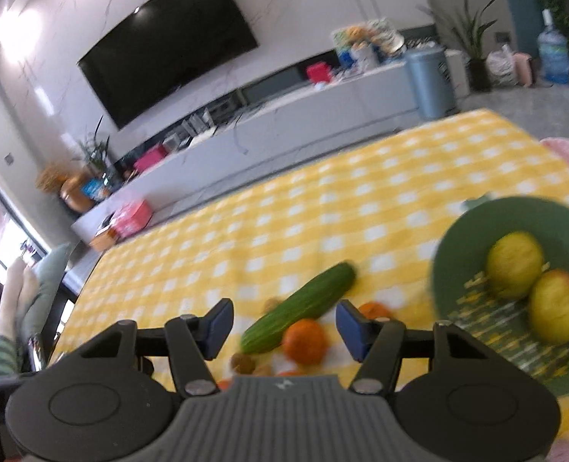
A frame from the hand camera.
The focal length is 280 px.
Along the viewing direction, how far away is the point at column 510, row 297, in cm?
Approximately 19.4 centimetres.
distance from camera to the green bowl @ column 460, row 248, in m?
0.231 metres.
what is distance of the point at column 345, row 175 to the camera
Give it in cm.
Estimated at 51.5 centimetres.
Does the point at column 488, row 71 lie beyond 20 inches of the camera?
yes
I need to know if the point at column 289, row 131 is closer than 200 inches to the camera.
yes
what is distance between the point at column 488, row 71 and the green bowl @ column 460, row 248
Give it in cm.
It comes to 195.1 centimetres.
